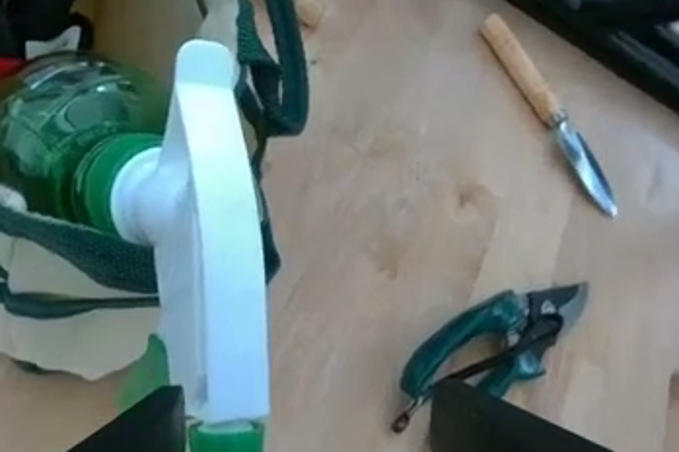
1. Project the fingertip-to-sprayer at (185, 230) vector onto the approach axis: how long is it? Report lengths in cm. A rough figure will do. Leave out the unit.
3
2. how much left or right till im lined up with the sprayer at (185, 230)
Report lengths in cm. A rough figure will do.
left 2
